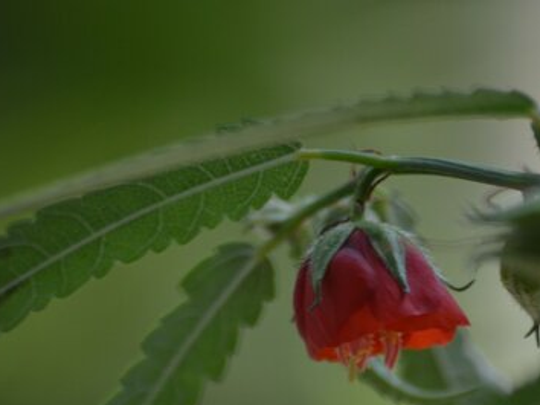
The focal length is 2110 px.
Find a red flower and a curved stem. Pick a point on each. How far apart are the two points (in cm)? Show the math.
Red flower: at (372, 306), depth ≈ 25.8 cm
Curved stem: at (429, 167), depth ≈ 23.9 cm
Gap across the image ≈ 1.7 cm
Depth gap = 25.8 − 23.9 = 1.9 cm
Total distance = √(gap across the image² + depth gap²) = √(1.7² + 1.9²) = 2.5 cm
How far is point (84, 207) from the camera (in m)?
0.261
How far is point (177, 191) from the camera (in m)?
0.262
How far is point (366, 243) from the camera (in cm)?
25.9
